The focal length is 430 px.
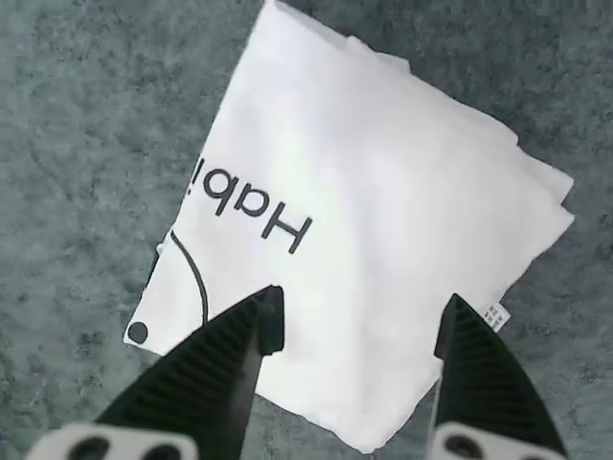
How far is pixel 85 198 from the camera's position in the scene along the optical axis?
0.703 ft

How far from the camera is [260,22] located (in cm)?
18.3

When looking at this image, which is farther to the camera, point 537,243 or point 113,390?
point 113,390

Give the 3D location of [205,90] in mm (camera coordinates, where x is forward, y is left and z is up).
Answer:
(197, 50, 64)

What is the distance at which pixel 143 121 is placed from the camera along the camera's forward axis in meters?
0.202

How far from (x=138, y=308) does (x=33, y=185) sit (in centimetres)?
7.9

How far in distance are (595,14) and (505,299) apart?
13.4cm

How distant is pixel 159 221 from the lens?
0.216 meters

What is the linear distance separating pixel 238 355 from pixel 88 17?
0.565 ft

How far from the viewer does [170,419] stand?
3.19 inches

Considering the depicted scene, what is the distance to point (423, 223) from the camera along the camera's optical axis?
0.649 feet

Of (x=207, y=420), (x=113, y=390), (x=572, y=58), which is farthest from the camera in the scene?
(x=113, y=390)

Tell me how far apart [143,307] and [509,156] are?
0.189m

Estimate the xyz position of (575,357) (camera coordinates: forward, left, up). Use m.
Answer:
(0.229, -0.137, -0.067)

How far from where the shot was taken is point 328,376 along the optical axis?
21.8 centimetres

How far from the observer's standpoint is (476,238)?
0.198 metres

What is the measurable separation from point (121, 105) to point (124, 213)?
0.052 metres

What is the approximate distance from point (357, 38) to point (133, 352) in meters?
0.197

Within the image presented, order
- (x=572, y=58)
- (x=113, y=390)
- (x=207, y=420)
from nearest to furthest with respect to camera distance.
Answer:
(x=207, y=420)
(x=572, y=58)
(x=113, y=390)

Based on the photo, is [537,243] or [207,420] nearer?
[207,420]

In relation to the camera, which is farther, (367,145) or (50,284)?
(50,284)

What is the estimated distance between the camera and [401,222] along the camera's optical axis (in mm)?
199

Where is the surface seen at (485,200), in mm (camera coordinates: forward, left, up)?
(193, -76, 13)
